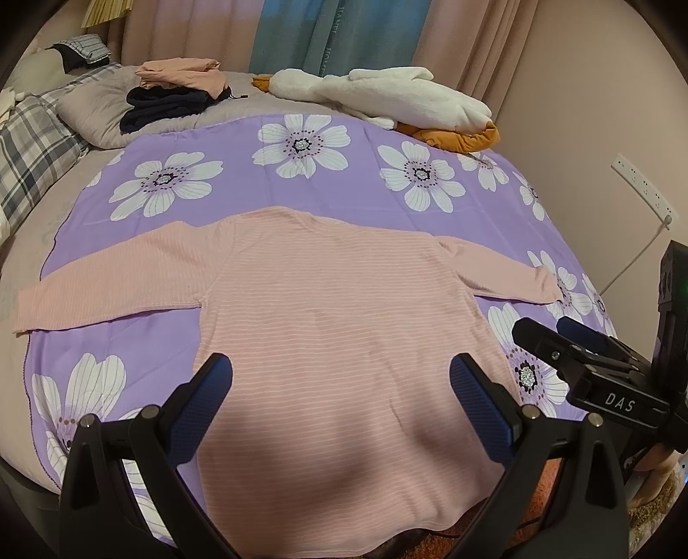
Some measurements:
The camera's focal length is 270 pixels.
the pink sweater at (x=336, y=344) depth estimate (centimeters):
27.4
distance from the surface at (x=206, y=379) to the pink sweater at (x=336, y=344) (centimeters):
19.6
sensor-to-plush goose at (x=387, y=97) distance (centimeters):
60.5
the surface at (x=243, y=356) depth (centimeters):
24.1
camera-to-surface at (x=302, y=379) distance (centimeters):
23.9
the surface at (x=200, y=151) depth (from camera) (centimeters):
49.7
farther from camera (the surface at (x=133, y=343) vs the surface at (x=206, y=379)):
surface at (x=133, y=343)
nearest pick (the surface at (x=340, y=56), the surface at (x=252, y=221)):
surface at (x=252, y=221)
